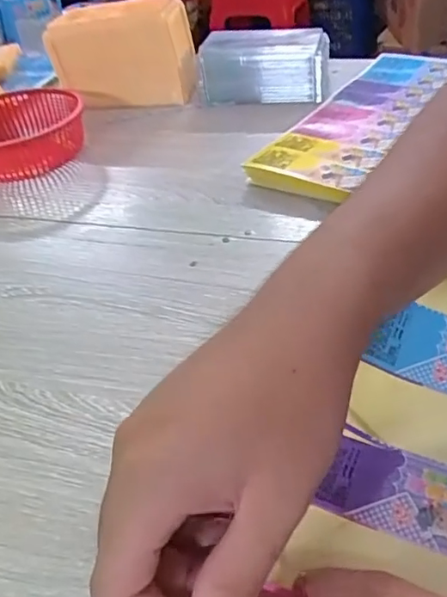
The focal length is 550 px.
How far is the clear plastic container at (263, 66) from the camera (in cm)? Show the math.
Endpoints: (197, 65), (328, 65)
Actual size ≈ 14.5 cm
Size in pixels = 328 - 197 = 131 px
Depth = focal length × actual size / size in pixels = 550 × 14.5 / 131 = 60.9 cm
